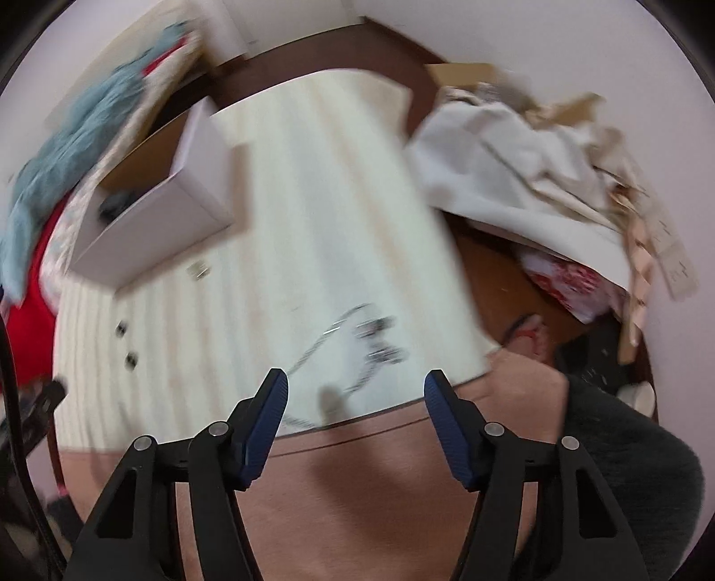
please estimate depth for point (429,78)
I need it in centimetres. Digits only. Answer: 90.6
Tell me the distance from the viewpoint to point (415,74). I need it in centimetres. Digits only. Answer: 93.1
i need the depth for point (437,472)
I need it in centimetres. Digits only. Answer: 12.8
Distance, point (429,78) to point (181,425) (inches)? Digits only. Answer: 55.7
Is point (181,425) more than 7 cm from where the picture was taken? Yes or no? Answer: Yes
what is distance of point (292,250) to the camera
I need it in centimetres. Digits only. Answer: 18.7
